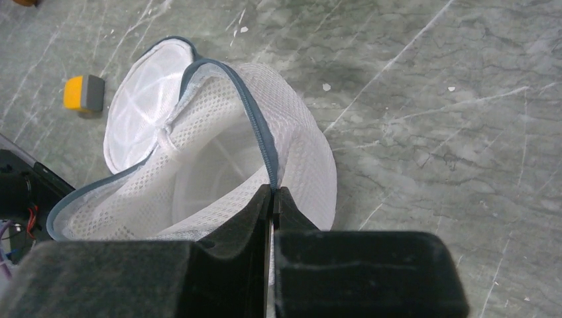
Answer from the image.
Looking at this photo, what's the depth of point [204, 193]? In centimeters, please.
Answer: 23.8
From the camera's viewpoint, is point [259, 227] closer in than point [430, 298]? Return a boolean.
Answer: False
Need to know the nearer one: point [37, 40] or point [248, 225].
Answer: point [248, 225]
Distance from camera to point [73, 161] minus distance to point [276, 93]: what is it? In centimeters, please.
Answer: 18.7
Please estimate how far point [73, 161] lies from point [259, 227]. In centimeters, please.
Answer: 40.2
Between point [37, 40] and point [430, 298], how far is it? In centimeters, please.
Answer: 60.7
